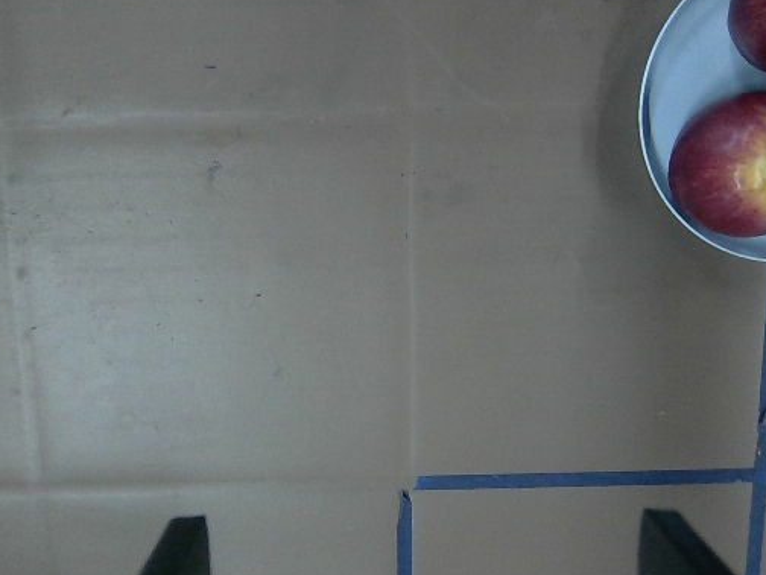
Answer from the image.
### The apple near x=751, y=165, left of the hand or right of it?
Right.

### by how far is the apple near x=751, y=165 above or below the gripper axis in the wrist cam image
Up 9.4 cm.

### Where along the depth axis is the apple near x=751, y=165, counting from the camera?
36.6 cm.

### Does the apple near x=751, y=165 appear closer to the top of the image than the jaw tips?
Yes.

